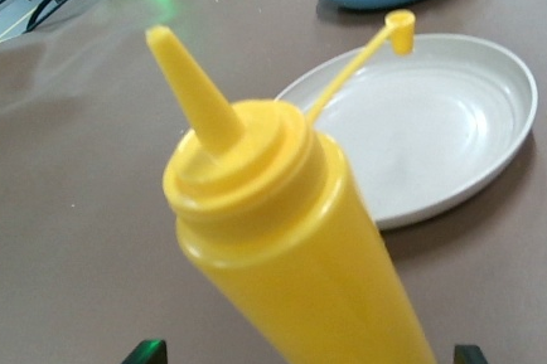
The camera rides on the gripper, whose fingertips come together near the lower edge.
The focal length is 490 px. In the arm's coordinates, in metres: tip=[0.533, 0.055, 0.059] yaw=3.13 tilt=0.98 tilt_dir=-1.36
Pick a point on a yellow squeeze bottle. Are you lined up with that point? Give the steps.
Yellow squeeze bottle: at (275, 226)
Going straight down, the gripper lands at: (315, 354)
Error right in the image: about 0.019 m (measured in the arm's xy plane; from this camera angle, the point appears left of the landing spot)
Error up in the image: about -0.010 m (measured in the arm's xy plane; from this camera angle, the point appears above the landing spot)
Image right, in the arm's axes = (cos(yaw), sin(yaw)) = (cos(3.13), sin(3.13)) = (-1.000, 0.012)
Image up, in the arm's axes = (-sin(yaw), cos(yaw)) = (-0.012, -1.000)
Move = error right * image right + error up * image up = 0.019 * (-1.000, 0.012) + (-0.010) * (-0.012, -1.000) = (-0.019, 0.010) m
Goal = tip + move = (0.533, 0.055) + (-0.019, 0.010) = (0.514, 0.065) m
Length of the move = sqrt((-0.019)^2 + 0.010^2) = 0.021 m
Lined up (within 0.02 m)? 0.021 >= 0.02, so no
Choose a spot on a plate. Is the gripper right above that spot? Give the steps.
Plate: at (432, 121)
Going straight down, the gripper lands at: (315, 354)
Error right in the image: about 0.056 m
Error up in the image: about 0.192 m
Image right, in the arm's axes = (cos(yaw), sin(yaw)) = (cos(3.13), sin(3.13)) = (-1.000, 0.012)
Image up, in the arm's axes = (-sin(yaw), cos(yaw)) = (-0.012, -1.000)
Move = error right * image right + error up * image up = 0.056 * (-1.000, 0.012) + 0.192 * (-0.012, -1.000) = (-0.058, -0.191) m
Goal = tip + move = (0.533, 0.055) + (-0.058, -0.191) = (0.475, -0.136) m
Length of the move = sqrt((-0.058)^2 + (-0.191)^2) = 0.200 m
Lined up (within 0.02 m)? 0.200 >= 0.02, so no
